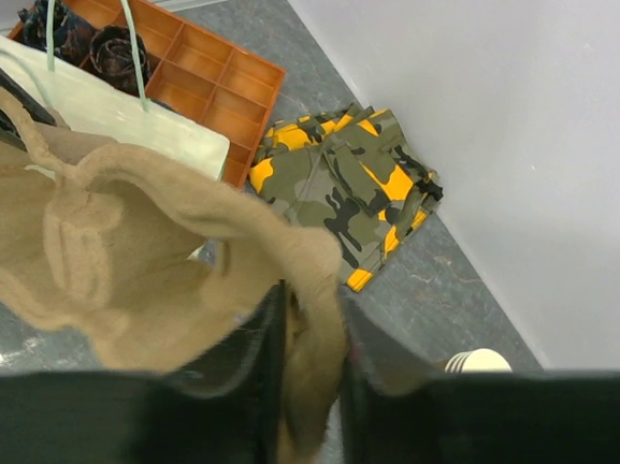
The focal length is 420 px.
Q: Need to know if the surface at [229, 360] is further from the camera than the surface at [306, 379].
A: no
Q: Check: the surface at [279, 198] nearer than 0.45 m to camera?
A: no
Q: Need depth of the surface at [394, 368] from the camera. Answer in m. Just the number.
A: 0.075
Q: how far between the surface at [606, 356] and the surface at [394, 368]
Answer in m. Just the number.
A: 0.765
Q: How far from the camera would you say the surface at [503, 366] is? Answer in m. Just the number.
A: 0.552
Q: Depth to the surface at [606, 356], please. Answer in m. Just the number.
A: 0.661
